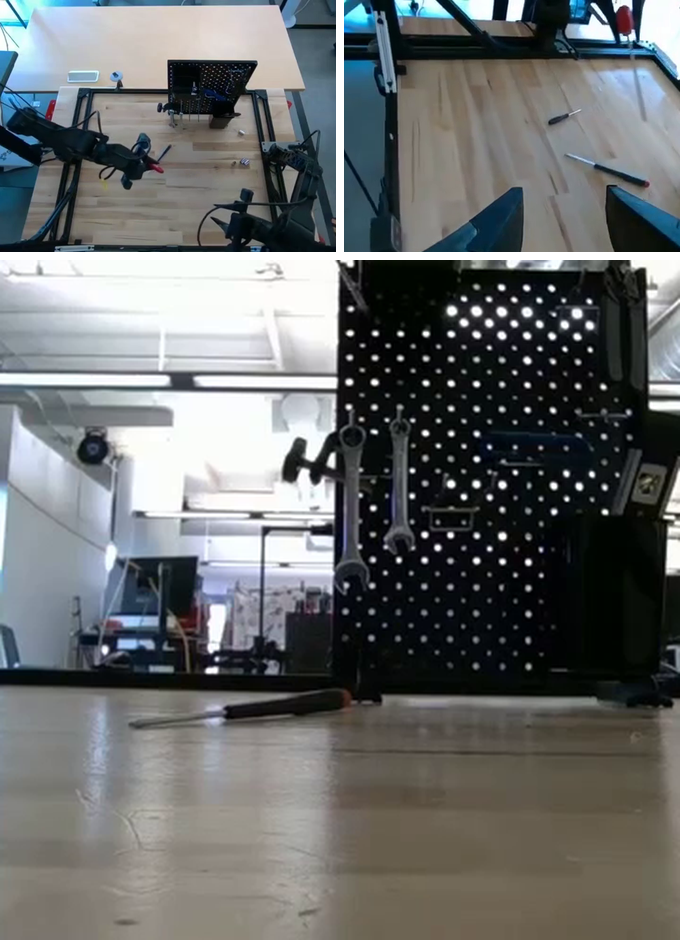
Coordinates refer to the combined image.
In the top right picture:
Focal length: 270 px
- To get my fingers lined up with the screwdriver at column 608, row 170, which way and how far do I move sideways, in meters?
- right 0.119 m
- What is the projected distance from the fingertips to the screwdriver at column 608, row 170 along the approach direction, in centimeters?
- about 38.5 cm
